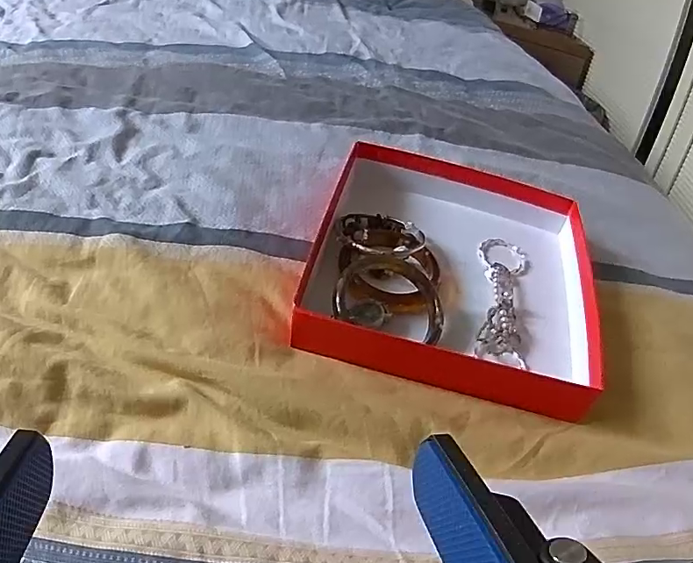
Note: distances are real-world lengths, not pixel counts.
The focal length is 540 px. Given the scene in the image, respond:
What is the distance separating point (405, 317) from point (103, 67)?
50.3 centimetres

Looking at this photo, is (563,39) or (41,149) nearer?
(41,149)

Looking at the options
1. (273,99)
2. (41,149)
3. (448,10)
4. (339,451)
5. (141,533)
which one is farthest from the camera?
(448,10)

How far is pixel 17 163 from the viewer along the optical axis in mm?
418

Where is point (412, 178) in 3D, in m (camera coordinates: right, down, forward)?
(0.060, -0.090, 0.474)

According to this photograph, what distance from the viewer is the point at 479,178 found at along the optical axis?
0.462 meters

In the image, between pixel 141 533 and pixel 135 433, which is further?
pixel 135 433

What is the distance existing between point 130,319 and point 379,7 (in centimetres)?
98.6

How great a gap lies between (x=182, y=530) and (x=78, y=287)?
0.194 metres

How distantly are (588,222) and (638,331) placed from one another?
14.8 cm

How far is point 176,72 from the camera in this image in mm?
608

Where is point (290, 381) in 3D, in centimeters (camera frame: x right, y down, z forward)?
(-3.2, 5.8, 31.0)

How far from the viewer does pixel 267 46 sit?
0.726 metres

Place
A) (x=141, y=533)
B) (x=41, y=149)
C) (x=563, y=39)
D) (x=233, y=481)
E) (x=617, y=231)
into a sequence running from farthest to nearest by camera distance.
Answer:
(x=563, y=39), (x=617, y=231), (x=41, y=149), (x=233, y=481), (x=141, y=533)

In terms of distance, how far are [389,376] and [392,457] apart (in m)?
0.059

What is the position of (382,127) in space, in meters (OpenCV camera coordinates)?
(0.043, -0.163, 0.563)

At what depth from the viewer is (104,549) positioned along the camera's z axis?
0.668 ft

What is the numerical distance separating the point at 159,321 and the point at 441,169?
10.82 inches

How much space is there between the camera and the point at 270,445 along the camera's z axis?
0.277 meters

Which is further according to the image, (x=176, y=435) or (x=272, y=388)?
(x=272, y=388)

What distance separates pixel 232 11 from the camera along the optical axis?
0.859 meters

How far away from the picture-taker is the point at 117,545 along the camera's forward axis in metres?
0.207

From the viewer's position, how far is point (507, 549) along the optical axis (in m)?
0.082
